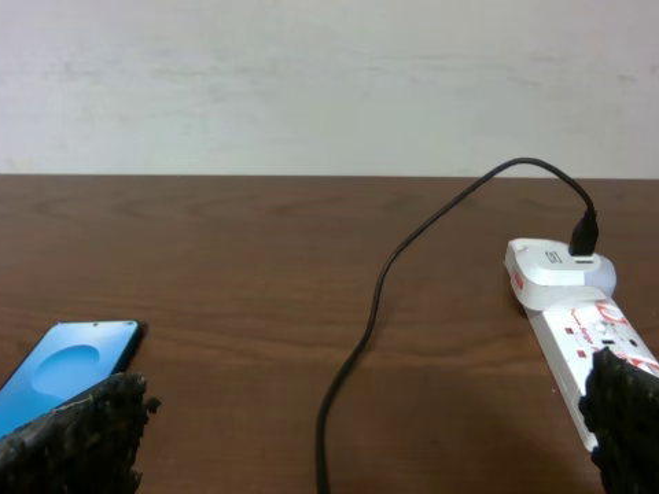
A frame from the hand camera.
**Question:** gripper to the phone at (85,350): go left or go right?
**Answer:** Looks like left.

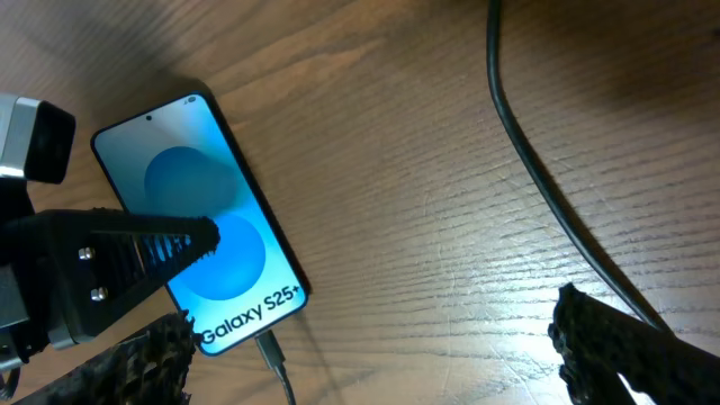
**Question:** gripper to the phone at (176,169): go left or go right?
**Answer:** Looks like left.

